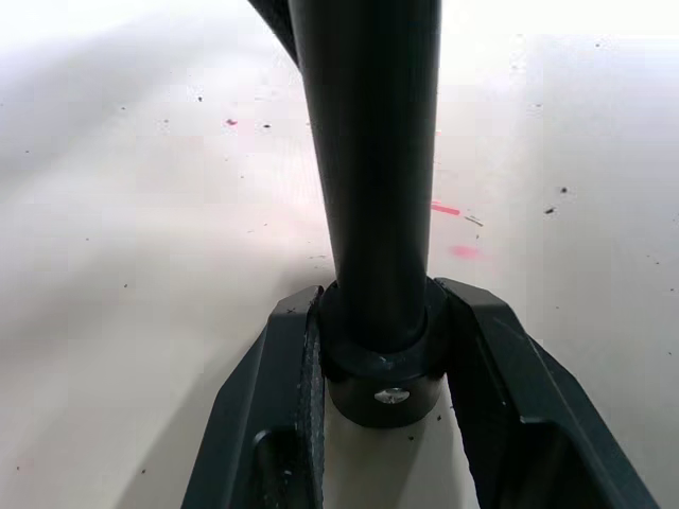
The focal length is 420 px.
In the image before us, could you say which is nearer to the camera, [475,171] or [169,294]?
[169,294]

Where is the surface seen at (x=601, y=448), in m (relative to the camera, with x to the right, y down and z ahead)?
(0.036, 0.027, 0.057)

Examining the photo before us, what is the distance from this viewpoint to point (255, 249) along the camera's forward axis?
125 mm

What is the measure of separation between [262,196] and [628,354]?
0.370 feet

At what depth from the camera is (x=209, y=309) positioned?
113 millimetres

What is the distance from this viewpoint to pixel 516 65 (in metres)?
0.20

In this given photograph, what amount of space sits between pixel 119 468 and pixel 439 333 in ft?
0.24

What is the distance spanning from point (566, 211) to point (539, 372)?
8.9 cm

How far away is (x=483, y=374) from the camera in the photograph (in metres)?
0.07

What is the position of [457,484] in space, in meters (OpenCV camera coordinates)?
(0.023, 0.047, 0.084)

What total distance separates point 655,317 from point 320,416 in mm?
92

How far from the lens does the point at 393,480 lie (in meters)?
0.09

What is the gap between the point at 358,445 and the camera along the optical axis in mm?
89

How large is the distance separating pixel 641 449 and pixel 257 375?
3.18 inches

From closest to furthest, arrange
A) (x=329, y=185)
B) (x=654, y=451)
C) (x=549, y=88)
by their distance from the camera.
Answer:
(x=329, y=185), (x=654, y=451), (x=549, y=88)

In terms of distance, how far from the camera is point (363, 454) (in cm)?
8.8

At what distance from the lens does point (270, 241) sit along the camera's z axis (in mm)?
127

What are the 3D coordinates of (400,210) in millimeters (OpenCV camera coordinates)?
(9, -6, 61)

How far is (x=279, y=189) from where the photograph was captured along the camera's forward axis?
0.14 m

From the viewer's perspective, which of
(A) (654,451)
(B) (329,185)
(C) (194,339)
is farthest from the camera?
(C) (194,339)

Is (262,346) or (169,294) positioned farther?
(169,294)

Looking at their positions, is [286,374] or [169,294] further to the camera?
[169,294]
